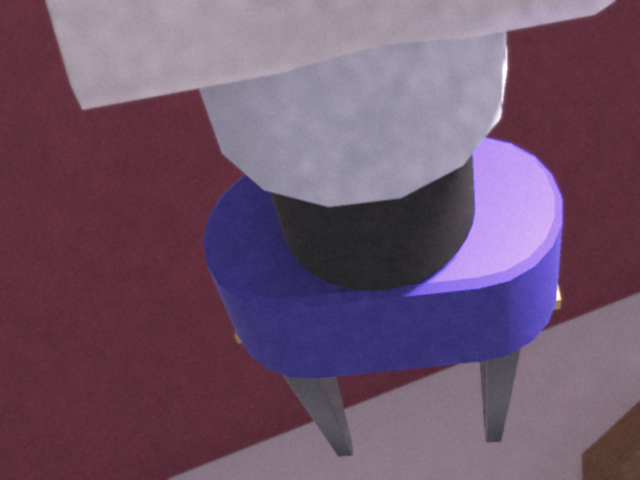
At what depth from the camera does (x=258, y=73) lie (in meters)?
0.174

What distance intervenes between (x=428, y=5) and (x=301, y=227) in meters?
0.089

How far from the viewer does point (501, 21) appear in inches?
6.88

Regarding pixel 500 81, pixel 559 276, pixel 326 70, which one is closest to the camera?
pixel 326 70

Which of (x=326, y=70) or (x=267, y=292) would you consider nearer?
(x=326, y=70)

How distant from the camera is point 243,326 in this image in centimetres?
27.6

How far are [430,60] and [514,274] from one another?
0.086m

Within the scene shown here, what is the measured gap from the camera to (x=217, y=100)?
201 millimetres

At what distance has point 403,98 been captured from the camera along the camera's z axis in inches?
7.31

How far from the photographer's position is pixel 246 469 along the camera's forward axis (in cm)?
247.3

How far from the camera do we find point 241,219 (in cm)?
27.3

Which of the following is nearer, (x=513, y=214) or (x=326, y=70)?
(x=326, y=70)

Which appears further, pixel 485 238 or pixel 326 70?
pixel 485 238

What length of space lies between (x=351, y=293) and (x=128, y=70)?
0.114m

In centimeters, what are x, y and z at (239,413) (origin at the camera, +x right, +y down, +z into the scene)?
(-20.2, 43.5, 251.5)

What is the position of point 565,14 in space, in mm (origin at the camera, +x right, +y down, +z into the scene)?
(44, -41, 181)

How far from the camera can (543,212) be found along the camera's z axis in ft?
0.850

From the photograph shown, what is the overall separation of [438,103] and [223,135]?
48mm

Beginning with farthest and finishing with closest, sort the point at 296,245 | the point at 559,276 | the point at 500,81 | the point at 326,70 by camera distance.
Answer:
the point at 559,276 → the point at 296,245 → the point at 500,81 → the point at 326,70

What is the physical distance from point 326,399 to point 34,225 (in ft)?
6.278

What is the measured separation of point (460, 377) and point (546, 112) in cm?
74.8

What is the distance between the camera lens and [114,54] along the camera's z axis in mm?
149

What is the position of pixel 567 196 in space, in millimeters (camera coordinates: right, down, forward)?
(687, -121, 2784)
